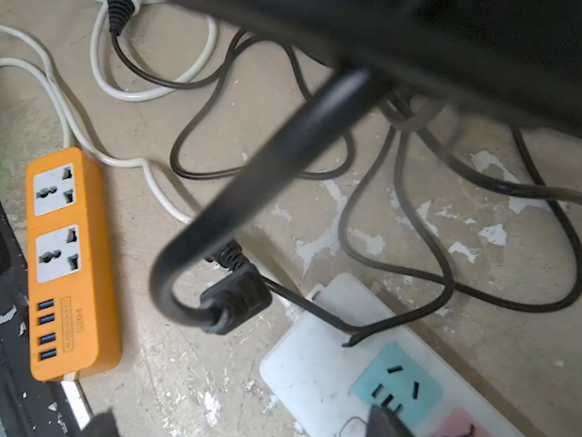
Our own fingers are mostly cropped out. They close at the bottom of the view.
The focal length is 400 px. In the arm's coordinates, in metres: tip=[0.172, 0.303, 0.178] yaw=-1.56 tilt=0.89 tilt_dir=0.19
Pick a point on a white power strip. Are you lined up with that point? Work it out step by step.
White power strip: pixel (318, 371)
Spot straight below the gripper: (293, 411)
Offset right in the picture ≈ 0.015 m
Offset up in the picture ≈ 0.019 m
Picture right, in the arm's axes = (cos(yaw), sin(yaw)) = (cos(-1.56), sin(-1.56)) = (0.011, -1.000)
Picture up, in the arm's axes = (-sin(yaw), cos(yaw)) = (1.000, 0.011)
Move = offset right × picture right + offset up × picture up = 0.015 × (0.011, -1.000) + 0.019 × (1.000, 0.011) = (0.019, -0.015) m
Target = tip + move = (0.172, 0.303) + (0.019, -0.015) = (0.191, 0.288) m
Distance to move = √(0.019² + (-0.015)²) = 0.024 m
Lined up (within 0.02 m)? 0.024 ≥ 0.02, so no
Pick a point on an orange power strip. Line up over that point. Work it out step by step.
Orange power strip: pixel (68, 266)
Spot straight below the gripper: (293, 411)
Offset right in the picture ≈ -0.155 m
Offset up in the picture ≈ 0.083 m
Picture right, in the arm's axes = (cos(yaw), sin(yaw)) = (cos(-1.56), sin(-1.56)) = (0.011, -1.000)
Picture up, in the arm's axes = (-sin(yaw), cos(yaw)) = (1.000, 0.011)
Move = offset right × picture right + offset up × picture up = -0.155 × (0.011, -1.000) + 0.083 × (1.000, 0.011) = (0.081, 0.156) m
Target = tip + move = (0.172, 0.303) + (0.081, 0.156) = (0.253, 0.459) m
Distance to move = √(0.081² + 0.156²) = 0.176 m
Lined up before the move (within 0.02 m)? 0.176 ≥ 0.02, so no
